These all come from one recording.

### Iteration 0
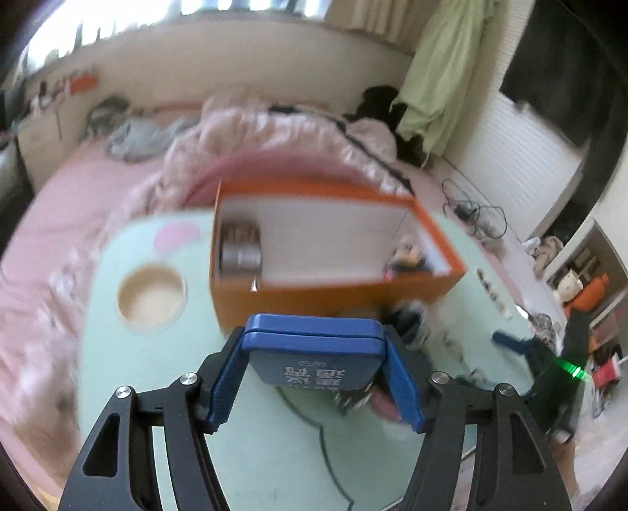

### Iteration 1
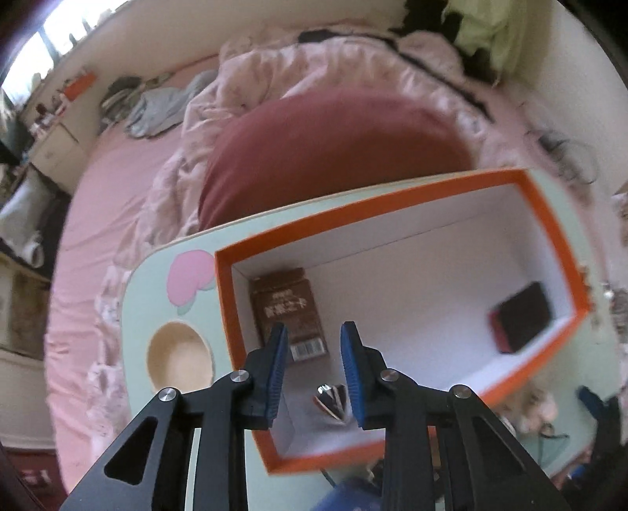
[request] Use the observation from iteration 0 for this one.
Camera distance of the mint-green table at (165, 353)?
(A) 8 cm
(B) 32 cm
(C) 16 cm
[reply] C
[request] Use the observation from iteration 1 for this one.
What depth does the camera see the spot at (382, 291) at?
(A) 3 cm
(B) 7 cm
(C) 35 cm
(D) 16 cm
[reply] D
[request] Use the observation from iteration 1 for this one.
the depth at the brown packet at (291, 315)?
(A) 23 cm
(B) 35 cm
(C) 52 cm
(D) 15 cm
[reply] D
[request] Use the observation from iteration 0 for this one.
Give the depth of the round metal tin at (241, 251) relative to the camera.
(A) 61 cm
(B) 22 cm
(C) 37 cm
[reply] B
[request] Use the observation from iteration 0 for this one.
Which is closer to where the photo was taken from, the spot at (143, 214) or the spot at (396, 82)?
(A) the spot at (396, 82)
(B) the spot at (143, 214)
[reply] B
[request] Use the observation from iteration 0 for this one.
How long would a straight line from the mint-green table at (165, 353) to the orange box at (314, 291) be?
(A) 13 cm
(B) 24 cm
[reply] A
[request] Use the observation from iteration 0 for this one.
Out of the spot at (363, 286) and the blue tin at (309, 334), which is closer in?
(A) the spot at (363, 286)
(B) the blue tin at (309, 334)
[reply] B
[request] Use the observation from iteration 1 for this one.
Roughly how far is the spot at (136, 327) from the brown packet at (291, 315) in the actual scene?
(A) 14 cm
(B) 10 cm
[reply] A
